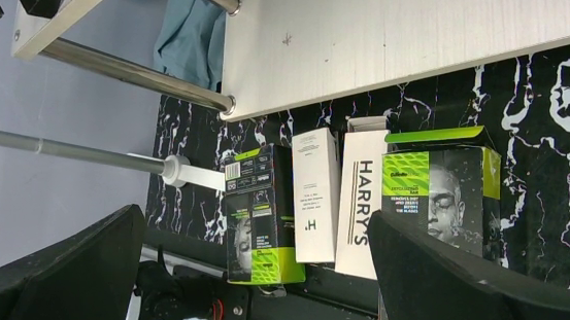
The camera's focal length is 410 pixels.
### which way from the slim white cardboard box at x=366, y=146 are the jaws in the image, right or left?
Left.

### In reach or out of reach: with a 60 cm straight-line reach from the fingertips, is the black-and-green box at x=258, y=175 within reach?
Yep.

